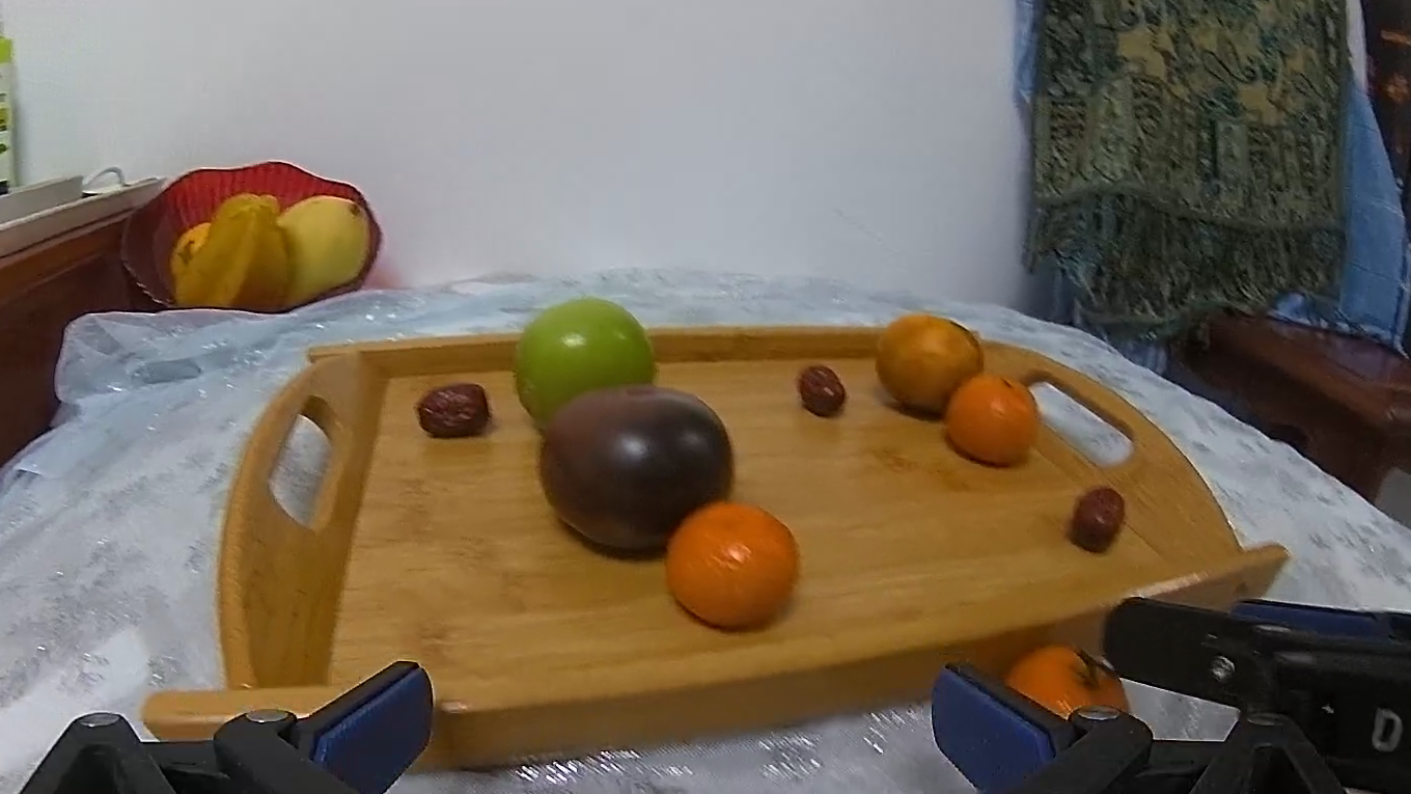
Q: Farther one, the green apple or the wooden tray?
A: the green apple
Q: Tell me the width of the orange at pixel (x=734, y=562) in the real world.
A: about 3.8 cm
Q: What's the z-distance of the orange at pixel (x=734, y=562) from the camera?
A: about 21.3 cm
Q: Which is farther from the spot the photo was taken from, the red bowl or the brownish round fruit at pixel (x=821, y=388)?
A: the red bowl
